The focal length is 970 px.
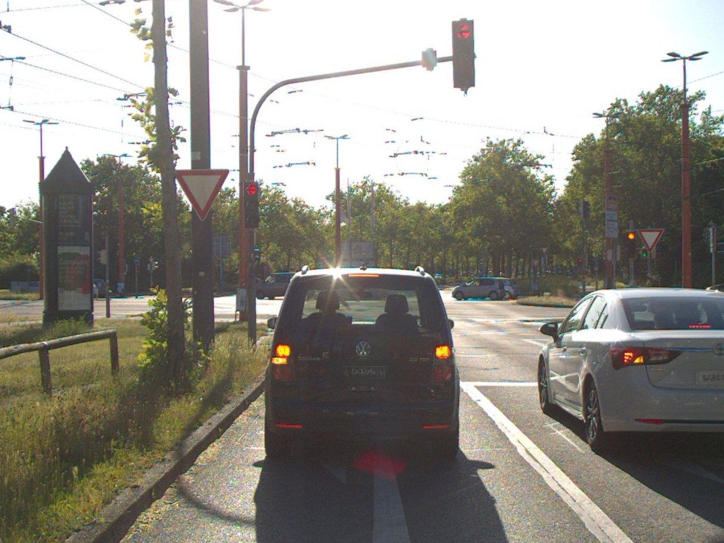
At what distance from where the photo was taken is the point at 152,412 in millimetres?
9685

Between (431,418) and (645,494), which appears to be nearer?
(645,494)

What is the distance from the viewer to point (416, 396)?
26.2 feet

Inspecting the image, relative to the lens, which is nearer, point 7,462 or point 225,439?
point 7,462

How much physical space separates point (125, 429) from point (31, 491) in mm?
2673

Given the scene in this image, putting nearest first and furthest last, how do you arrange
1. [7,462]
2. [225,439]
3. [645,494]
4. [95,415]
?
[7,462], [645,494], [95,415], [225,439]

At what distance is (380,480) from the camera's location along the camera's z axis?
752cm

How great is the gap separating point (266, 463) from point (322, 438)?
51 cm

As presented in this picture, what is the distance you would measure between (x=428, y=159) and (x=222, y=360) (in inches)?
925

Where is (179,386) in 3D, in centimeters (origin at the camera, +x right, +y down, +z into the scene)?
(-223, 133, 1179)

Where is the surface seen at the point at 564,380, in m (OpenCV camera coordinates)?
(2.24, 1.14, 10.66)

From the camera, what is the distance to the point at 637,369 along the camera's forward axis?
8275 millimetres

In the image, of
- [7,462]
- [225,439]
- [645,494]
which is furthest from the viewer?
[225,439]

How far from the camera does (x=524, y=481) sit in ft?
24.8

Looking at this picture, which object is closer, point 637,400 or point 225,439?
point 637,400

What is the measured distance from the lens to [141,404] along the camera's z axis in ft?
31.9

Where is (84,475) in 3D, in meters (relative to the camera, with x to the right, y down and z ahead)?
(-1.96, 1.37, 6.84)

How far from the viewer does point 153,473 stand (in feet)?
23.1

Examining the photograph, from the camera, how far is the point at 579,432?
9.91m

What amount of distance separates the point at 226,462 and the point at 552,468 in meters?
2.73

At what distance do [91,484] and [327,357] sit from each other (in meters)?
2.26

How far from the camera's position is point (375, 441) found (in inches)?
357

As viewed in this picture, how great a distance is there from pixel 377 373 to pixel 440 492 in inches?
46.8
